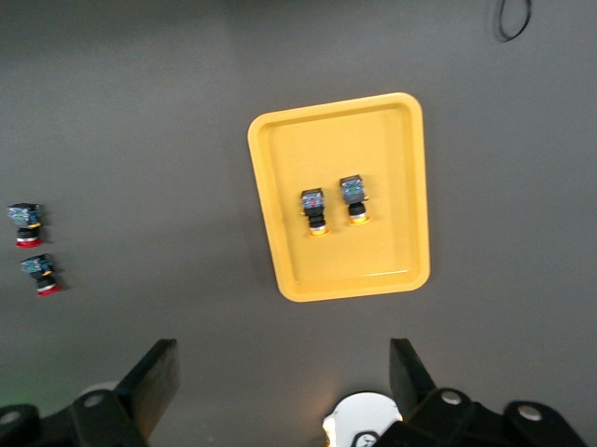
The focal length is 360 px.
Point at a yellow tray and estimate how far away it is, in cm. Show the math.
Pixel: (305, 148)
Edges: (331, 103), (361, 295)
Size in the image = √((361 − 331)² + (295 − 103)²) = 194 px
True size ≈ 33.4 cm
Depth = focal length × true size ÷ size in the image = 360 × 33.4 ÷ 194 = 62.0 cm
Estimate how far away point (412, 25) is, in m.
0.518
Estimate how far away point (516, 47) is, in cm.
51.7
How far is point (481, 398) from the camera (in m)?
0.738
